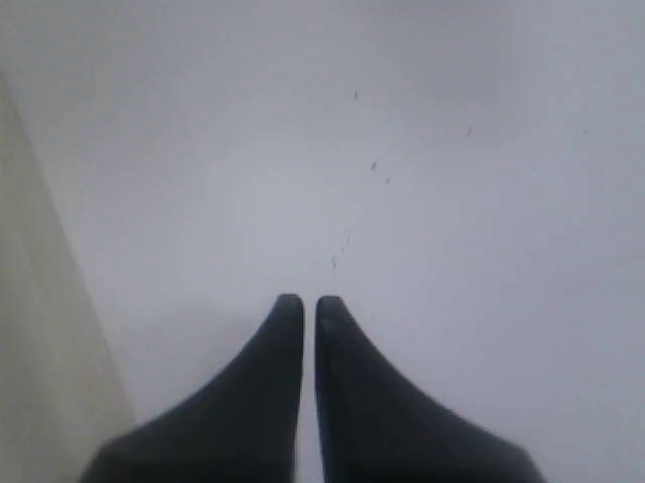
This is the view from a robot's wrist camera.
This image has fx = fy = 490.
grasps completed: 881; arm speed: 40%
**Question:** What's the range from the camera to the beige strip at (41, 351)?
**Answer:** 50.3 centimetres

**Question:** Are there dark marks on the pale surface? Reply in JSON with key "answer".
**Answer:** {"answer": "yes"}

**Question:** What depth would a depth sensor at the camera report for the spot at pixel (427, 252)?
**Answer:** 74.6 centimetres

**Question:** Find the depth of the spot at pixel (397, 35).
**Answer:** 71.6 centimetres

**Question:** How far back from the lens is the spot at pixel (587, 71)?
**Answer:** 76.1 centimetres

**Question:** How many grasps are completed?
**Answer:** 881 grasps

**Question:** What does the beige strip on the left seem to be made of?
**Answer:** Possibly wood

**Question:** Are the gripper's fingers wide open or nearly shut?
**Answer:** Nearly shut

